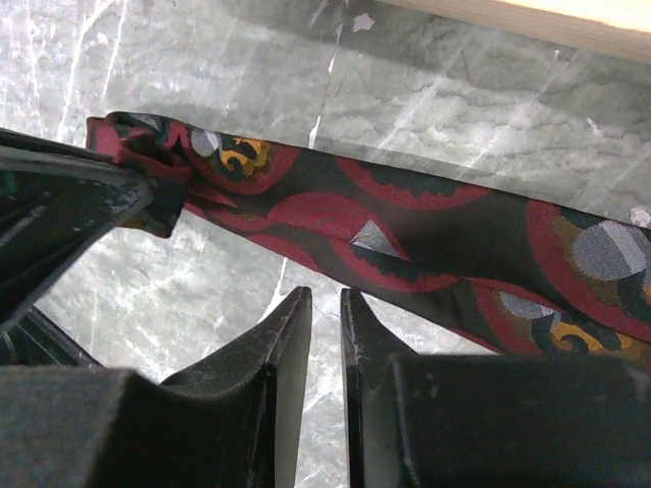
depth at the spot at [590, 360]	1.3 in
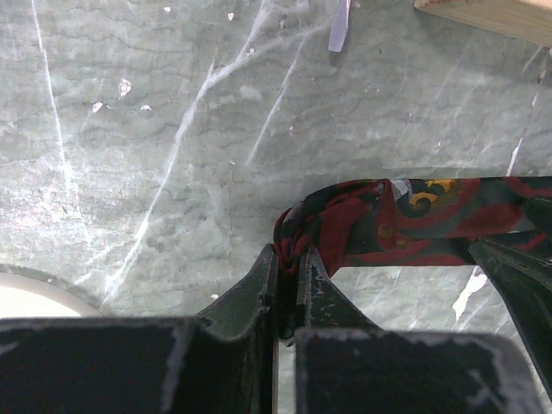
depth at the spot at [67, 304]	6.7 in
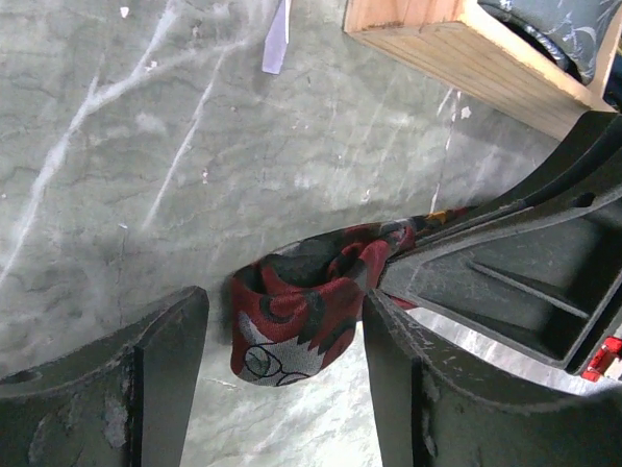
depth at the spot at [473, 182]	9.6 in
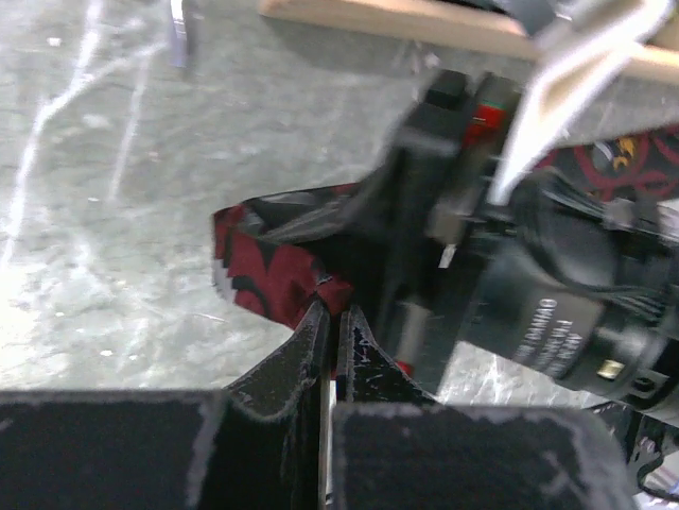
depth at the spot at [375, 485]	1.2 in
